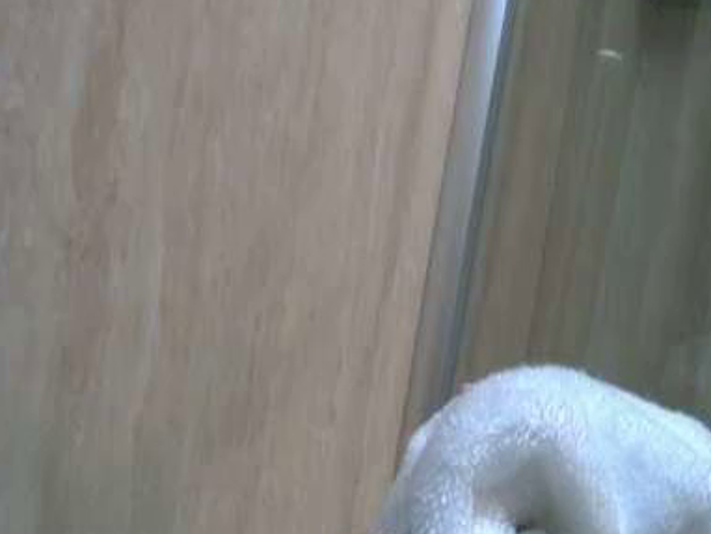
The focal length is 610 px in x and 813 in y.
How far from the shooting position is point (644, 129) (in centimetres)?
59.7

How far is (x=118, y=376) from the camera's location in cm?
41.3

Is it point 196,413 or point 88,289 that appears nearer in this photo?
point 88,289

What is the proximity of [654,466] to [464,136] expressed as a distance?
55.2 centimetres

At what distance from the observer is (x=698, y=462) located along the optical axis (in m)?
0.146

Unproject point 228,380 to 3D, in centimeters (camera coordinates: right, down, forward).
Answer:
(-9.7, 6.7, 48.7)

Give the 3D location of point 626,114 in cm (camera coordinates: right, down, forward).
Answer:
(28.1, -11.9, 60.8)

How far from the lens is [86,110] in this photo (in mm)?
370

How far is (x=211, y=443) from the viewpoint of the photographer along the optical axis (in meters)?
0.484

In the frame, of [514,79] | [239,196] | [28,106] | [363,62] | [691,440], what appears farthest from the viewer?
[514,79]

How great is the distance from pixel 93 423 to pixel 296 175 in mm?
203

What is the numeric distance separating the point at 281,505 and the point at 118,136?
294 millimetres

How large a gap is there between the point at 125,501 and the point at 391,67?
0.356 m

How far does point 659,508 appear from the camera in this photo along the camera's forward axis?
0.468 feet

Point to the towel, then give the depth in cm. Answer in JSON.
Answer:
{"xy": [587, 475], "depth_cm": 14.1}

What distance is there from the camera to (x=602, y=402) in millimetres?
150

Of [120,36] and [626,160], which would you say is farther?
[626,160]

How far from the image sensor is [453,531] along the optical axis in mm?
138
